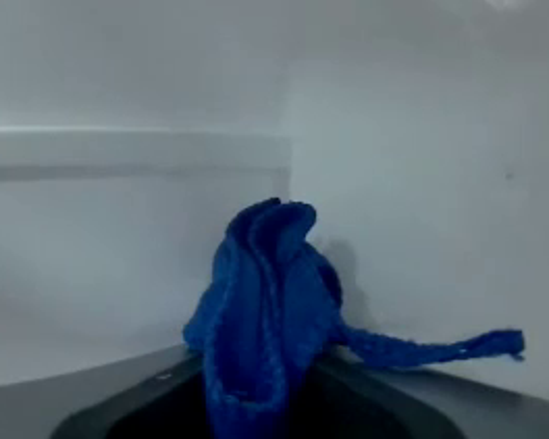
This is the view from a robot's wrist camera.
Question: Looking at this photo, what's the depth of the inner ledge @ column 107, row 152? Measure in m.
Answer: Approximately 0.109 m.

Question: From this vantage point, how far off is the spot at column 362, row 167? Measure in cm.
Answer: Approximately 13.0 cm.

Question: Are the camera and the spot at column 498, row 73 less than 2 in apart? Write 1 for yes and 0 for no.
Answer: 0

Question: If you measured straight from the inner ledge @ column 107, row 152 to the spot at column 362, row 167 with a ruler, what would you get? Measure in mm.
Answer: Approximately 104 mm.

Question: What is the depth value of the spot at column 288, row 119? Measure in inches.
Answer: Approximately 5.9 in.

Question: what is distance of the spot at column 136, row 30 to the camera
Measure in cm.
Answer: Approximately 10.1 cm.

